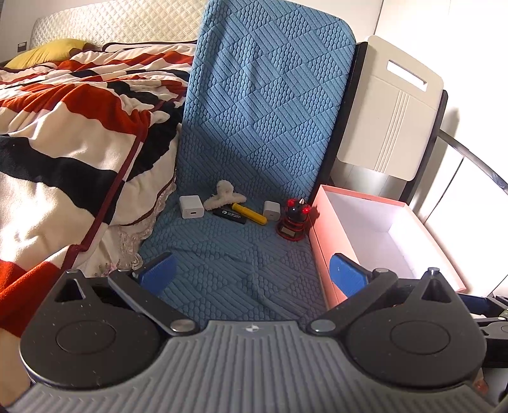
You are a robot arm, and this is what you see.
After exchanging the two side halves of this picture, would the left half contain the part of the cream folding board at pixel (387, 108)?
yes

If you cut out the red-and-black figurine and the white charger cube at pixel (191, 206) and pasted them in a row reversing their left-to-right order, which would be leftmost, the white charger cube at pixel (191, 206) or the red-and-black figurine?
the red-and-black figurine

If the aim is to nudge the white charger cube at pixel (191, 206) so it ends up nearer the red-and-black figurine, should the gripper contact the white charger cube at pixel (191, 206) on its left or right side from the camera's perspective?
left

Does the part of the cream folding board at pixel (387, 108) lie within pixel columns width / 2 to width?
yes

